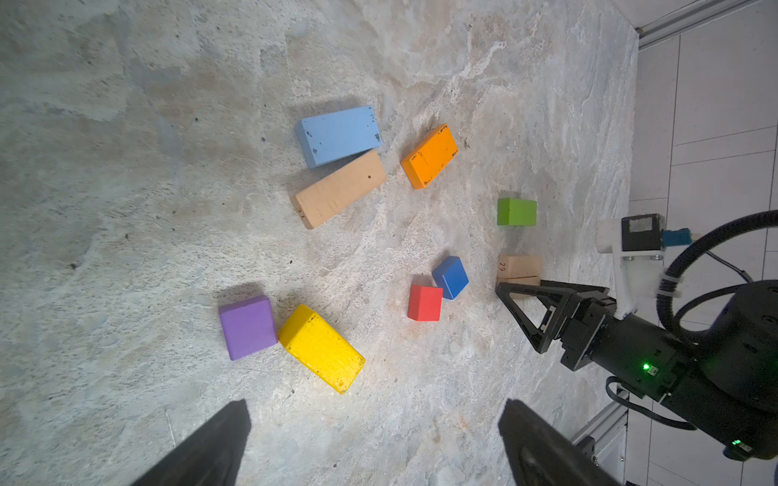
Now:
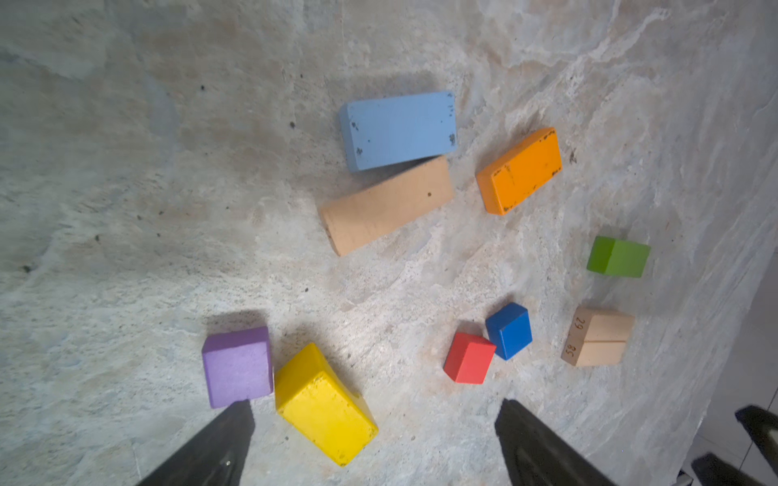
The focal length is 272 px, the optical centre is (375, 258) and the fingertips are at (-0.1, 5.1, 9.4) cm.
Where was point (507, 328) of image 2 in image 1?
[447, 273]
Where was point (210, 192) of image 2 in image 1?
[209, 193]
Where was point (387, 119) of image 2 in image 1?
[330, 127]
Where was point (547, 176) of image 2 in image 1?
[449, 157]
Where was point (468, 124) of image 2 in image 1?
[387, 128]
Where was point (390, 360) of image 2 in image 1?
[365, 313]
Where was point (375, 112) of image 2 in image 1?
[321, 123]
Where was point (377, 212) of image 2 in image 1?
[334, 193]
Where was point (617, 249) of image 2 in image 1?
[513, 205]
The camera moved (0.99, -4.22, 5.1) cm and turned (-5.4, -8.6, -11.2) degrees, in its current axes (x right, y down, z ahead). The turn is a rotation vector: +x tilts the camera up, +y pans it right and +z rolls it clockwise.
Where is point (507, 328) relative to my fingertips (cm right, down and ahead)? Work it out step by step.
Match in image 1: (447, 273)
Lens distortion: small
Corrected for the turn = (447, 273) rotated by (5.4, 8.6, 11.2) degrees = (490, 266)
Parallax in y = 266 - 328 = -62 px
Pixels from centre = 266 - 258 = 8 px
Depth = (focal length * move down - pixels from centre * move ahead) / parallax = (272 * (-4.22) - 8 * 5.1) / (-62) = (-1147.84 - 40.8) / (-62) = -1188.64 / (-62) = 19.2 cm
Right of the camera ~ 9.4 cm
Down from the camera ~ 4.6 cm
From the fingertips = (right, down, depth) - fingertips = (9.4, 4.6, 19.2) - (-0.1, 5.1, 9.4) = (9.5, -0.5, 9.8) cm
Between the fingers? no
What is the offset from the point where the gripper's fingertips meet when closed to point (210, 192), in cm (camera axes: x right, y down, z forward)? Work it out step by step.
Match in image 1: (209, 193)
Lens distortion: small
Corrected for the turn = (209, 193) rotated by (5.4, 8.6, 11.2) degrees = (273, 145)
Parallax in x = 273 - 210 = 63 px
Pixels from centre = 273 - 375 = -102 px
Depth = (focal length * move right - pixels from centre * move ahead) / parallax = (272 * 0.99 - (-102) * 5.1) / 63 = (269.28 - (-520.2)) / 63 = 789.48 / 63 = 12.5 cm
Right of the camera ~ -7.6 cm
Down from the camera ~ -2.8 cm
From the fingertips = (right, down, depth) - fingertips = (-7.6, -2.8, 12.5) - (-0.1, 5.1, 9.4) = (-7.5, -7.9, 3.1) cm
Between the fingers? no
